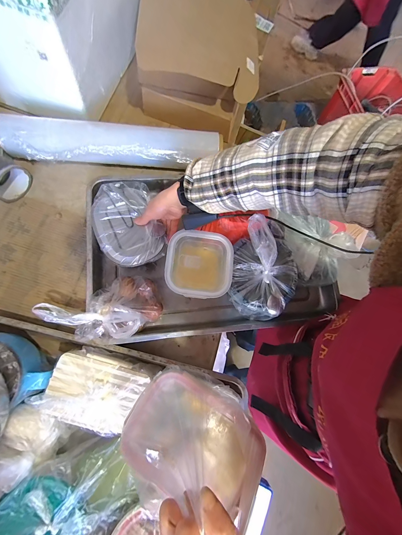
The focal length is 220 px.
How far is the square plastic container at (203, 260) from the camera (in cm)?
45.9
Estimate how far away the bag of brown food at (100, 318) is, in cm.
43.6
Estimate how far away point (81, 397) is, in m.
0.395
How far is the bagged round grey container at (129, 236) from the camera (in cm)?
50.2
